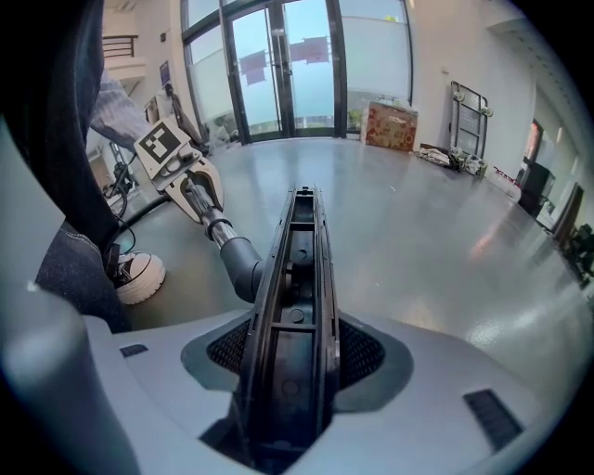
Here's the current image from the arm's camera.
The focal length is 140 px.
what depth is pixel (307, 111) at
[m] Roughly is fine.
1.6 metres
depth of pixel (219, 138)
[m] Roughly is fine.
1.8 metres
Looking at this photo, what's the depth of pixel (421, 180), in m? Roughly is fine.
0.5 metres
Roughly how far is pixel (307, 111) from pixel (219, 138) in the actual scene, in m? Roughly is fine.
1.4 metres
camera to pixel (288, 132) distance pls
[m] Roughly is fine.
1.8 metres
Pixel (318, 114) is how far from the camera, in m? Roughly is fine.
1.6 metres
